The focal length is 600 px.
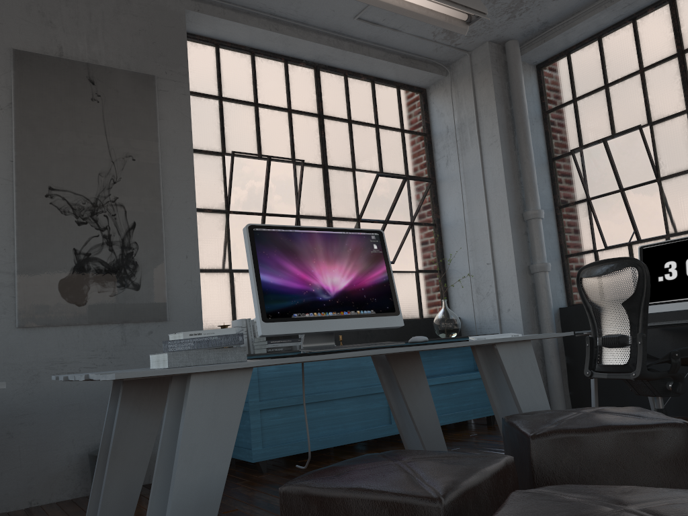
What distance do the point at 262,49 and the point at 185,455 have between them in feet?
12.8

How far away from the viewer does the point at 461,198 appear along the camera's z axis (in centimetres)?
549

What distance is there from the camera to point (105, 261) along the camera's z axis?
362 cm

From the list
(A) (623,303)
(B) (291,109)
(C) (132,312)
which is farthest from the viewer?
(B) (291,109)

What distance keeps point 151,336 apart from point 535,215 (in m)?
3.23

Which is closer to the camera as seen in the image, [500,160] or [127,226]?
[127,226]

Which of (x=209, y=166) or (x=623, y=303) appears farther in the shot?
(x=209, y=166)

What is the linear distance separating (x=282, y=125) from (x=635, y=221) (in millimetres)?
3014

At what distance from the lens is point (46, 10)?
366cm

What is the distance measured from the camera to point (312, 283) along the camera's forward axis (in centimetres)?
254

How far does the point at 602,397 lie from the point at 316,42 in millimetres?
3713

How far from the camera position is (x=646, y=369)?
10.3 feet

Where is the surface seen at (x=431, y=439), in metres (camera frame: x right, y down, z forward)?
(0.48, 0.91, 3.29)

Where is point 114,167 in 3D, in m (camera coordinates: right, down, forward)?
(-1.44, -0.67, 3.74)

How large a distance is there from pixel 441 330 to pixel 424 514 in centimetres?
379

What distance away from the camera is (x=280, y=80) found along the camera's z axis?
4.95m

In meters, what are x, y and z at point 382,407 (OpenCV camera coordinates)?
(0.27, 0.92, 4.13)

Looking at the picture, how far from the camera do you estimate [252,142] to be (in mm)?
4715

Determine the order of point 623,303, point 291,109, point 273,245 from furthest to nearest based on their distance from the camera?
point 291,109, point 623,303, point 273,245

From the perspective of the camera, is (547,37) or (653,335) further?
(547,37)

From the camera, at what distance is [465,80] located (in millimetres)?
5437

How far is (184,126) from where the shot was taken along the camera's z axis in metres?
4.07

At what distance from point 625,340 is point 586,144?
2289 mm
